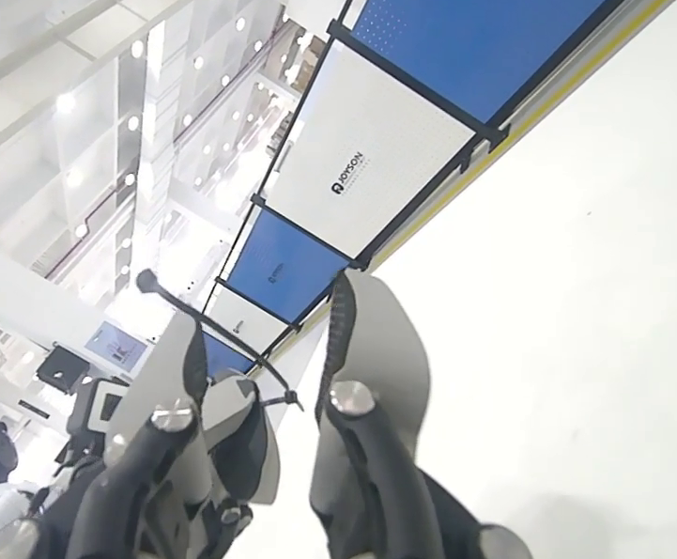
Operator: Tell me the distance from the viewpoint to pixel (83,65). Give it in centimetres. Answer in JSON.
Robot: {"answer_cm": 661.0}
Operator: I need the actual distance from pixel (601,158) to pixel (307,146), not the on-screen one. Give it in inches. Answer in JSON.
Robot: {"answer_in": 108.7}
